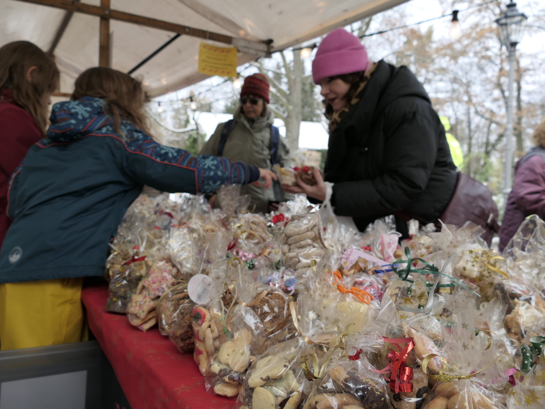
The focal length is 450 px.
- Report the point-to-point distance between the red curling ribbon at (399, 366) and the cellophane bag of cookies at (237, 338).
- Between the red curling ribbon at (399, 366) and the cellophane bag of cookies at (237, 338), the distance is 0.279 m.
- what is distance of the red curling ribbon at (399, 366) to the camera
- The red curling ribbon at (399, 366) is at a depth of 0.579 m.
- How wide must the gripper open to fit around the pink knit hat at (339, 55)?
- The width across the pink knit hat at (339, 55) works out to 0.193 m.
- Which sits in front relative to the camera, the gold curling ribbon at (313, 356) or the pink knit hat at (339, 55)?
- Of the pink knit hat at (339, 55) and the gold curling ribbon at (313, 356), the one nearer the lens is the gold curling ribbon.
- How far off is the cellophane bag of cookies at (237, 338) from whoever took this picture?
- The cellophane bag of cookies at (237, 338) has a depth from the camera of 0.750 m.
